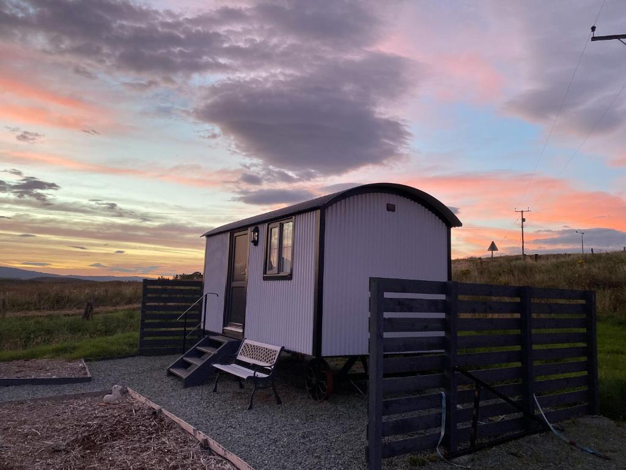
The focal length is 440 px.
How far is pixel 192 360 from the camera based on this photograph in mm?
9742

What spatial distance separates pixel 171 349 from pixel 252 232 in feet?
18.0

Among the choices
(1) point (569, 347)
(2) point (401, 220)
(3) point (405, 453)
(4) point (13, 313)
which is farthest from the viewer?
(4) point (13, 313)

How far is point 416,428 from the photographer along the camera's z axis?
183 inches

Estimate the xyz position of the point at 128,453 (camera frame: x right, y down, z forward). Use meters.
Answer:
(-2.09, 2.47, 5.02)

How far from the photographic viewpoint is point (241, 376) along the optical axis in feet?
24.5

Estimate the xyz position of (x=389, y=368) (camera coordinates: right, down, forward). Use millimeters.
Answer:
(788, 1366, 4547)

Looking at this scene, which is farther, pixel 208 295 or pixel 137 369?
pixel 208 295

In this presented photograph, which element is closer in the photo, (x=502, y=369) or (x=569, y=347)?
(x=502, y=369)

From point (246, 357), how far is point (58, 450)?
4066 millimetres

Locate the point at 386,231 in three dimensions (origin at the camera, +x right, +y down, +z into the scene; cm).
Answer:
(137, -6, 833)

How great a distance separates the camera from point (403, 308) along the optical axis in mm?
4770

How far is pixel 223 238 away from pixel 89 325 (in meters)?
8.67

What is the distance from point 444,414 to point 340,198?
4021mm

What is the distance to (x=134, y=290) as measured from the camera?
27.0 meters

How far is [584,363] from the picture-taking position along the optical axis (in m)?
6.75

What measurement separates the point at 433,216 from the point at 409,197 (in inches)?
29.1

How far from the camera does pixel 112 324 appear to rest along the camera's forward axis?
17250 mm

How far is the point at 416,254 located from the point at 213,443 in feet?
17.0

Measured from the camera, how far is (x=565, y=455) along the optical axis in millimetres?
5145

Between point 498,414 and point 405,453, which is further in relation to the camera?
point 498,414

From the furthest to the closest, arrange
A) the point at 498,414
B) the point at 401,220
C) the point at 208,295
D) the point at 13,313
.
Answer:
the point at 13,313
the point at 208,295
the point at 401,220
the point at 498,414

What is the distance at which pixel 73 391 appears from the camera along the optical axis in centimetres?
841
